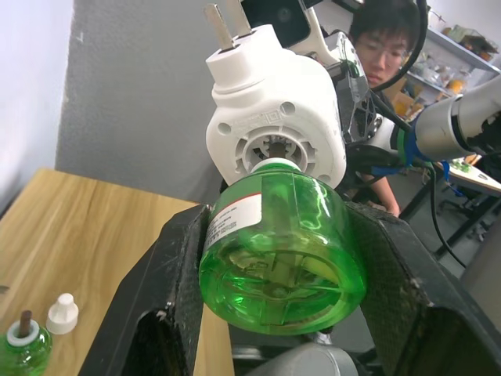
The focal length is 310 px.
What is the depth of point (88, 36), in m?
0.554
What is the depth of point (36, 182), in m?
0.437
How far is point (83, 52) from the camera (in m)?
0.564
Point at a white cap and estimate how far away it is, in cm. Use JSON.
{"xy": [63, 312], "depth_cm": 27.7}
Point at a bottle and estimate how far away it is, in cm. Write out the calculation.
Position in the image: (278, 242)
Edge pixels: (203, 247), (355, 247)
Size in the image = 355 − 203 = 152 px
Real size ≈ 3.7 cm
Depth = focal length × real size / size in the image = 310 × 3.7 / 152 = 7.5 cm
